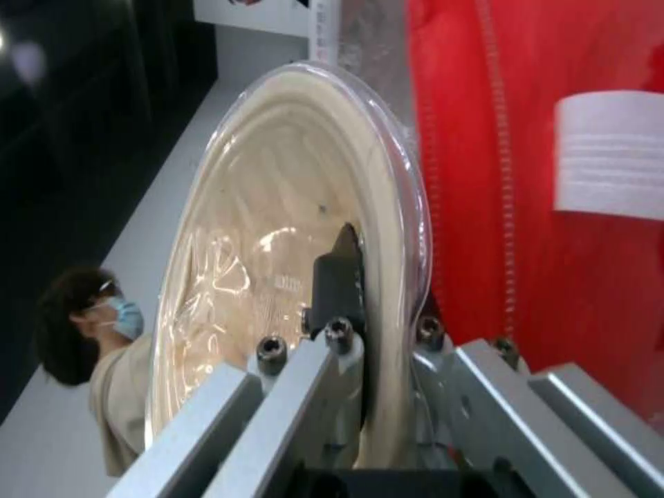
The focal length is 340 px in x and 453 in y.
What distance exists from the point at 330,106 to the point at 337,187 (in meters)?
0.027

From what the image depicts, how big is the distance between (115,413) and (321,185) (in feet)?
2.791

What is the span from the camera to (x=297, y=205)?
0.576ft

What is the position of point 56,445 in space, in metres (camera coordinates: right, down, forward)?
(-2.066, 1.095, 2.465)

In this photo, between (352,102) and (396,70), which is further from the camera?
(396,70)

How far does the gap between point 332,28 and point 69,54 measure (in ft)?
14.666

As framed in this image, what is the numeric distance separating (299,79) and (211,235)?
0.094 metres

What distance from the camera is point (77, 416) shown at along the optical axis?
2.581m

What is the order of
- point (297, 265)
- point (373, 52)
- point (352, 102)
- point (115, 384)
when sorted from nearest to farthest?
point (352, 102), point (297, 265), point (373, 52), point (115, 384)

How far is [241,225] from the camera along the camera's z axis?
19.6 cm

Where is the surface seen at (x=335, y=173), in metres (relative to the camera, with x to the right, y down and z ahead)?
(0.001, -0.025, 0.149)

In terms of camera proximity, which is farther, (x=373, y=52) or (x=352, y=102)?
(x=373, y=52)

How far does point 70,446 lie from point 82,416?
163 mm

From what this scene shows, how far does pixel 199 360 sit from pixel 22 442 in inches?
131.07

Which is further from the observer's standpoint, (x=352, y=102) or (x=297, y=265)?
(x=297, y=265)

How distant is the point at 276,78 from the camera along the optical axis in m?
0.155

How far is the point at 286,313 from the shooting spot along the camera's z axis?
0.184m

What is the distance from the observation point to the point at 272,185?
7.10 inches

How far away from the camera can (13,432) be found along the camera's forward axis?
247.4 centimetres

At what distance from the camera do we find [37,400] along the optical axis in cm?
262.1

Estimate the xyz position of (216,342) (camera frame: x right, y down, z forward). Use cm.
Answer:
(-6.7, 4.0, 19.3)

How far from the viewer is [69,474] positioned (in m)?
2.374

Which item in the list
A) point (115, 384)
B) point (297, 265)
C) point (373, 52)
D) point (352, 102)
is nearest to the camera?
point (352, 102)
